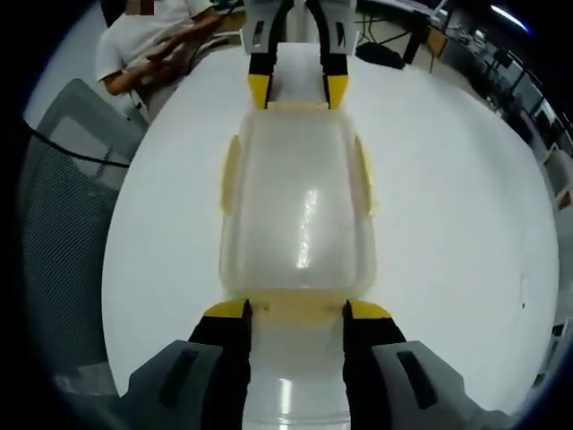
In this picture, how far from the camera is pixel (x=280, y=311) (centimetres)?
Somewhere near 11.5 centimetres.
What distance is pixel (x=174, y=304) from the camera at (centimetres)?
The camera is 11.8 centimetres from pixel (x=174, y=304).
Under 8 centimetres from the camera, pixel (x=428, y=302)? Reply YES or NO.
NO.
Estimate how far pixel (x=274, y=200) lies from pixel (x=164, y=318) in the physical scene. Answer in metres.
Looks like 0.137 metres.
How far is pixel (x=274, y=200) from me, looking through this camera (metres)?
I'd estimate 0.139 metres.
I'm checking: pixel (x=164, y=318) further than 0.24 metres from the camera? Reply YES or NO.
NO.
